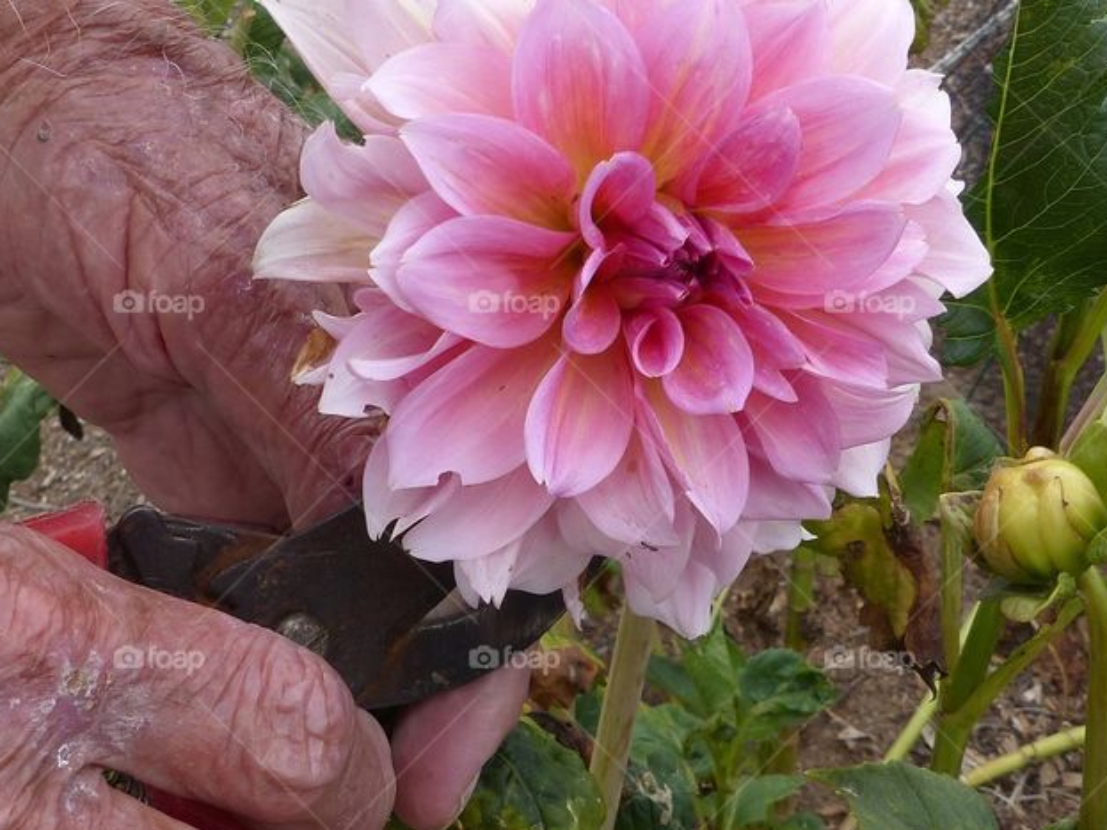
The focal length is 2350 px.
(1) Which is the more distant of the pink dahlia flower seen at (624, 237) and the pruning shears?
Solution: The pruning shears is more distant.
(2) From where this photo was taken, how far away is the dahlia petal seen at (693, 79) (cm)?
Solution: The depth is 45.5 centimetres.
